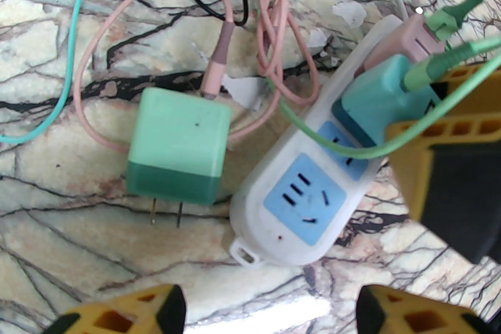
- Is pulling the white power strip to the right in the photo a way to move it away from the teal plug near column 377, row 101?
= no
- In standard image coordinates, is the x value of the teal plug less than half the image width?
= no
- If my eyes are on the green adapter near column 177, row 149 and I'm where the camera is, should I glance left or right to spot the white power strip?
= right
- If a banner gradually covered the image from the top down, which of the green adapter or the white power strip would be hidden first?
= the green adapter
